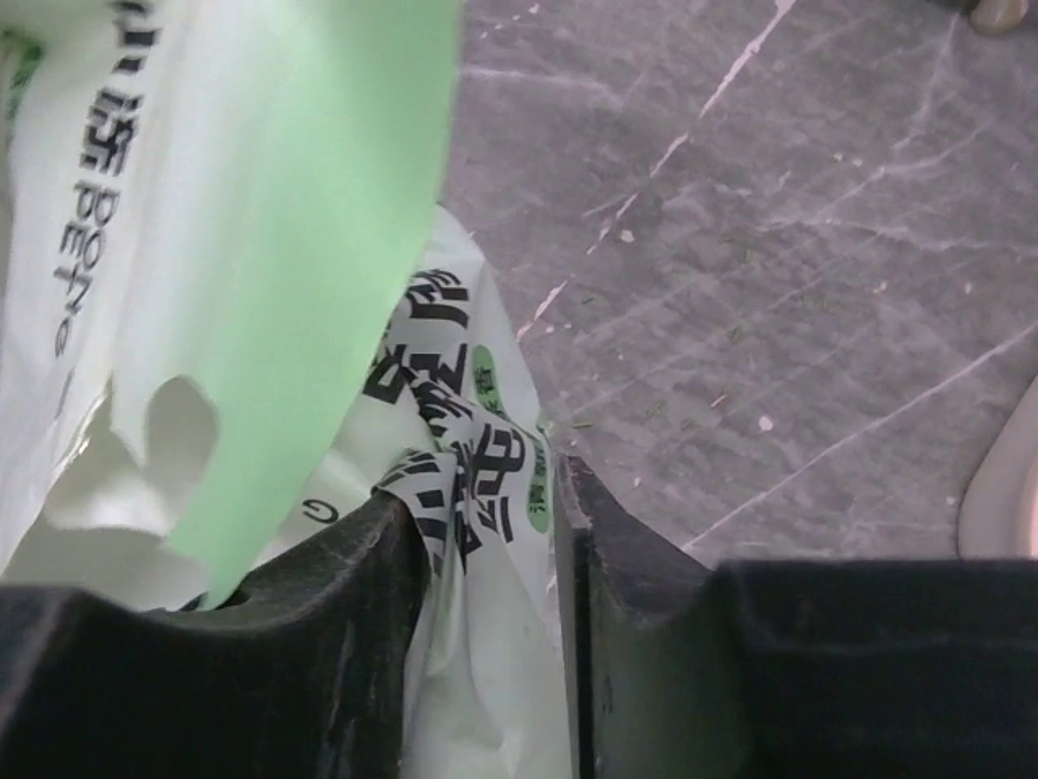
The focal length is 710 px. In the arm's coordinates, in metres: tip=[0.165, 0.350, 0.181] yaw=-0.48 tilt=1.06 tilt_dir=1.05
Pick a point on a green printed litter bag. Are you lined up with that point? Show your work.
Green printed litter bag: at (167, 154)
Spot straight below the gripper: (499, 474)
Offset right in the image ≈ -0.051 m
Offset up in the image ≈ 0.042 m
Image right, in the arm's axes = (cos(yaw), sin(yaw)) = (cos(-0.48), sin(-0.48)) = (0.887, -0.462)
Image up, in the arm's axes = (-sin(yaw), cos(yaw)) = (0.462, 0.887)
Move = offset right × image right + offset up × image up = -0.051 × (0.887, -0.462) + 0.042 × (0.462, 0.887) = (-0.026, 0.061) m
Target = tip + move = (0.165, 0.350) + (-0.026, 0.061) = (0.139, 0.411) m
Length of the move = √((-0.026)² + 0.061²) = 0.066 m
Lined up (within 0.02 m)? 0.066 ≥ 0.02, so no
